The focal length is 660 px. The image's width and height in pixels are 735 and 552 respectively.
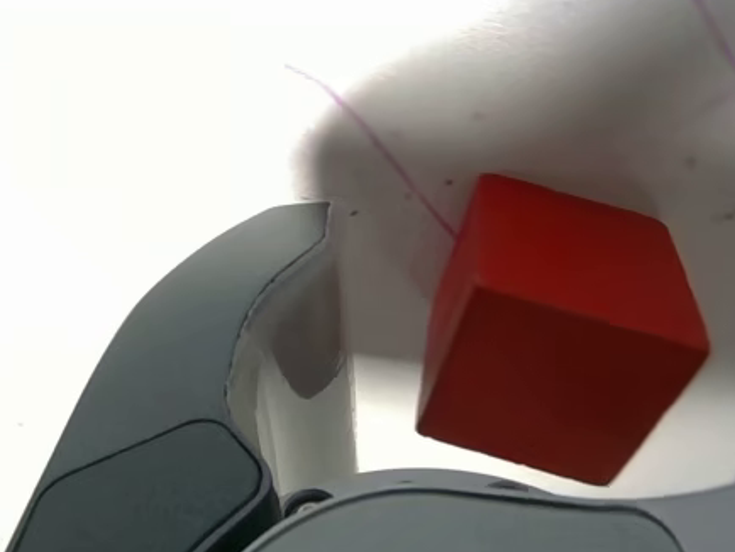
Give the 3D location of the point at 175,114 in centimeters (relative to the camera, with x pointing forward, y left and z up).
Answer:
(14.2, 4.2, 3.5)

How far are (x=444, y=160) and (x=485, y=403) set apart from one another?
0.166ft

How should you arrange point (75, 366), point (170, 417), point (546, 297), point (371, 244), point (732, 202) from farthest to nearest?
point (75, 366)
point (371, 244)
point (732, 202)
point (546, 297)
point (170, 417)

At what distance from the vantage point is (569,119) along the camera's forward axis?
13.0 cm

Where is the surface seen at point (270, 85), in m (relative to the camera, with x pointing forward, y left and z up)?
(0.135, 0.020, 0.039)

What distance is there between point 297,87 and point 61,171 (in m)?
0.07

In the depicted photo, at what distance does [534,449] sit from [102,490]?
8.7 centimetres

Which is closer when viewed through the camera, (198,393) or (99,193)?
(198,393)

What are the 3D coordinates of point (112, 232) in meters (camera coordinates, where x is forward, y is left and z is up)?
(0.166, 0.065, 0.011)

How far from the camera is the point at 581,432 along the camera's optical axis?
0.409ft

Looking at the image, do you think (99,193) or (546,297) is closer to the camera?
(546,297)

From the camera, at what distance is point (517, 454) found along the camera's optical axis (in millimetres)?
132

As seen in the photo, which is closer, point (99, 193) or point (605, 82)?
point (605, 82)

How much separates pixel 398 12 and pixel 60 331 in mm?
136

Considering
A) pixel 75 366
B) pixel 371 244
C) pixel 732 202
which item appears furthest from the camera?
pixel 75 366

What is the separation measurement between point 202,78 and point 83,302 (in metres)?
0.08

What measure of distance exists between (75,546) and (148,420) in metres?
0.02

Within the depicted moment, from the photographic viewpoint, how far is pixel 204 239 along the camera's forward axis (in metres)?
0.16

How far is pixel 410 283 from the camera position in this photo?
16.0cm

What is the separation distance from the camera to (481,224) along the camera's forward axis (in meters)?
0.12

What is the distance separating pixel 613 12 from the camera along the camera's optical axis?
0.12 metres

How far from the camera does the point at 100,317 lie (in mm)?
186

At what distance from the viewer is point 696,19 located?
0.379ft
